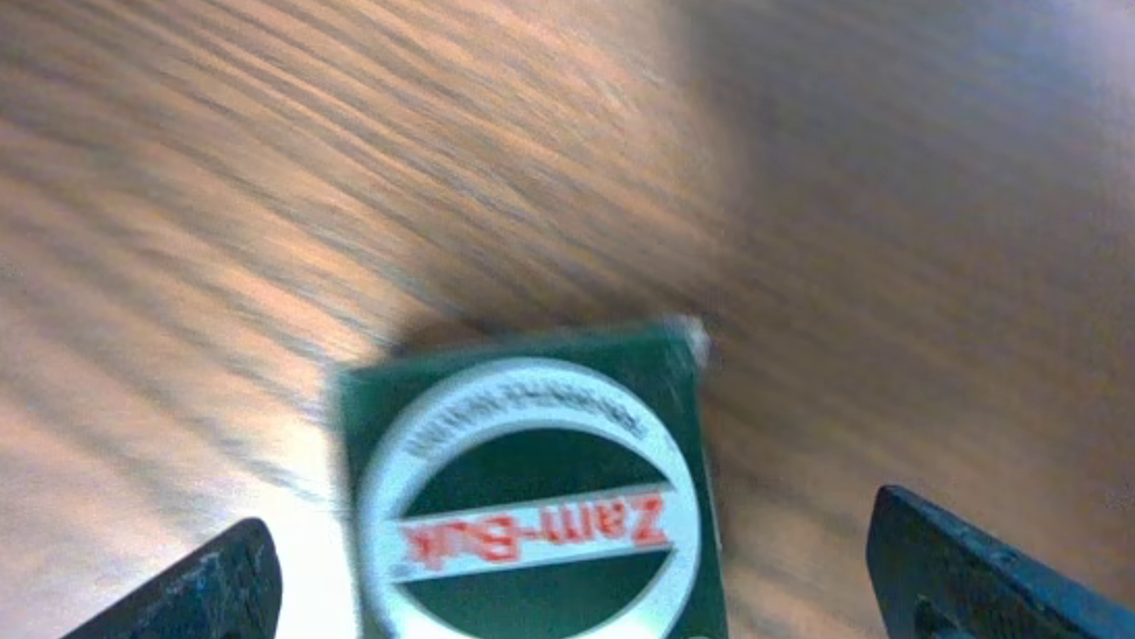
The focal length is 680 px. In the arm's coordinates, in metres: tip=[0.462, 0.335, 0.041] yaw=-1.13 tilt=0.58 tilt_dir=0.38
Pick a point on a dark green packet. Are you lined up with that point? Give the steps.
Dark green packet: pixel (538, 546)
Going straight down, the gripper lands at: (548, 545)
Offset right in the image ≈ -0.002 m
Offset up in the image ≈ 0.000 m
Image right, in the arm's axes = (cos(yaw), sin(yaw)) = (cos(-1.13), sin(-1.13)) = (0.427, -0.904)
Image up, in the arm's axes = (-sin(yaw), cos(yaw)) = (0.904, 0.427)
Move = offset right · image right + offset up · image up = -0.002 · (0.427, -0.904) + 0.000 · (0.904, 0.427) = (-0.001, 0.002) m
Target = tip + move = (0.462, 0.335) + (-0.001, 0.002) = (0.461, 0.337) m
Distance to move = √((-0.001)² + 0.002²) = 0.002 m
Lined up (within 0.02 m)? 0.002 < 0.02, so yes
